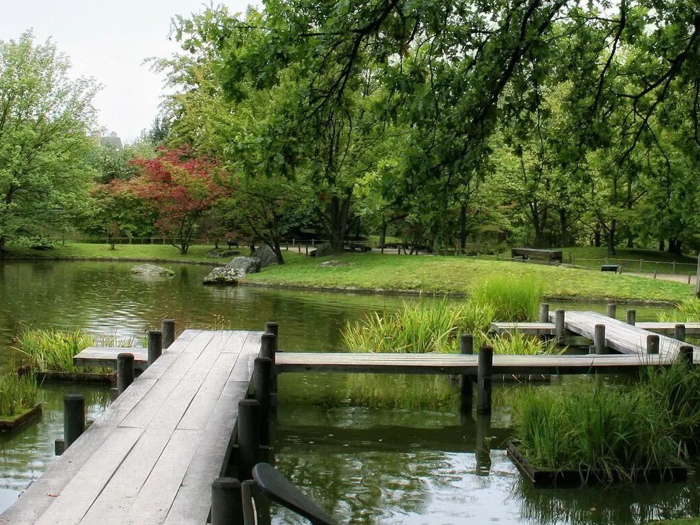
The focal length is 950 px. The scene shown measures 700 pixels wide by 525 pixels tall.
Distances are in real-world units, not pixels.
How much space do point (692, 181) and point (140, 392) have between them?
6.64m

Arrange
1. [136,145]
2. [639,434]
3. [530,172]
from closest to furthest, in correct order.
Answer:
1. [639,434]
2. [530,172]
3. [136,145]

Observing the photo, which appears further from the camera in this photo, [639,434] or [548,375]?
[548,375]

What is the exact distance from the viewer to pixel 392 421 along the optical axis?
12275mm

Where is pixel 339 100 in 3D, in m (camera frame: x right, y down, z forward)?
(-0.10, -1.53, 8.94)

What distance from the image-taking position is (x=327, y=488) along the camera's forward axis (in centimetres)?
921

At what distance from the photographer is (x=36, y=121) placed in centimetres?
4336

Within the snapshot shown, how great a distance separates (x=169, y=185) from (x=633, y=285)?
21.8 m

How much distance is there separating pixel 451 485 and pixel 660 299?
61.7 ft

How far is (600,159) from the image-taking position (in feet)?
39.9

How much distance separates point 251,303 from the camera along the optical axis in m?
26.0

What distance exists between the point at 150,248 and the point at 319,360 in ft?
121

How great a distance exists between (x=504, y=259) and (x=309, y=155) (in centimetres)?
2733

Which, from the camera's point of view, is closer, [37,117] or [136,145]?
[37,117]

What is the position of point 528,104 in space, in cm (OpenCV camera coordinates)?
(174, -154, 924)

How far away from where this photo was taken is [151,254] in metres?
46.7

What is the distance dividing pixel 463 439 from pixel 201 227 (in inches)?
1484

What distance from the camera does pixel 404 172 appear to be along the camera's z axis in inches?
323

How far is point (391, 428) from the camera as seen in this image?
38.9 ft

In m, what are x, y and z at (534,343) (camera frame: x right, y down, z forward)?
(2.93, 1.27, 15.28)

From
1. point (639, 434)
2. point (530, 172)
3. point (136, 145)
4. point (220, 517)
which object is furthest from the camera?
point (136, 145)

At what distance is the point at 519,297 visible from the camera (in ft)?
62.8

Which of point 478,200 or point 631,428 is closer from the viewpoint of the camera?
point 631,428
